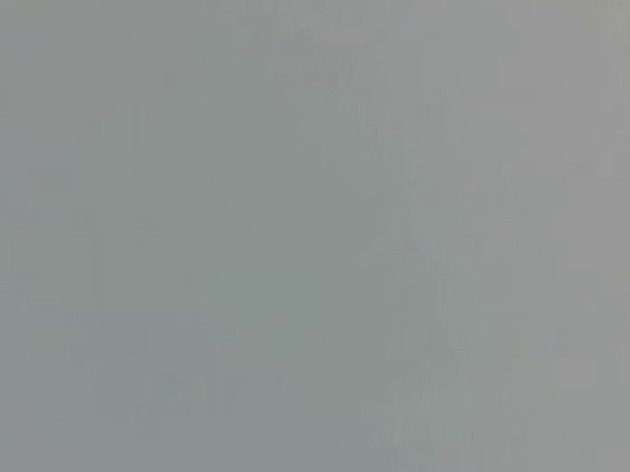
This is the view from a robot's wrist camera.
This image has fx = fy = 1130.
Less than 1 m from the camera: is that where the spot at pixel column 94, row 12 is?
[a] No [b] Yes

[b]

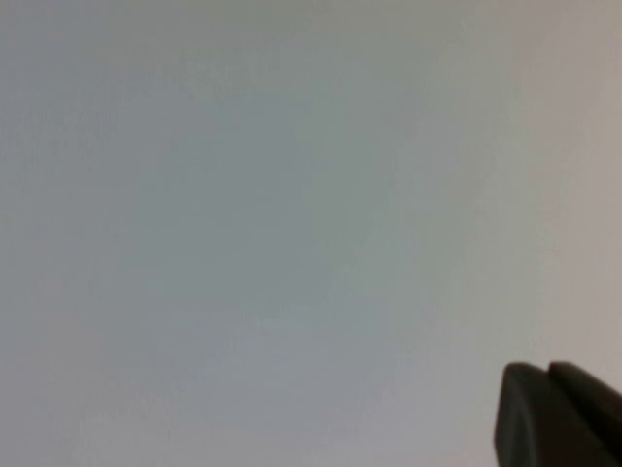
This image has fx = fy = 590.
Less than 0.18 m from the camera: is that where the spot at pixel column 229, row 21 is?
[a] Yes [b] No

[b]

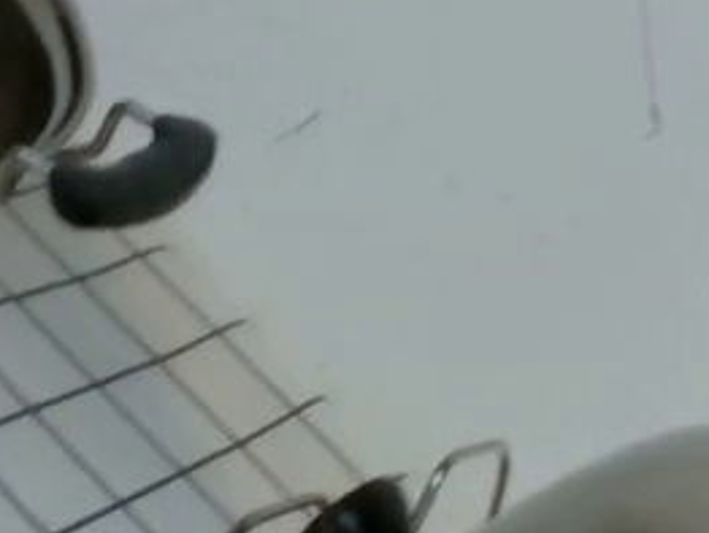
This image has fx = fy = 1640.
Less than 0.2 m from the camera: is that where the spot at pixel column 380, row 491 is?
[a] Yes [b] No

[b]

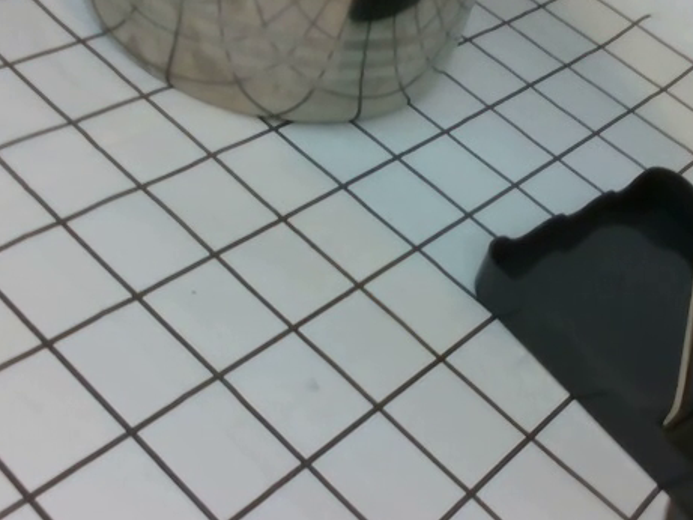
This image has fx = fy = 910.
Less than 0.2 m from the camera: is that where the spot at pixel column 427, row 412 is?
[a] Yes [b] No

[b]

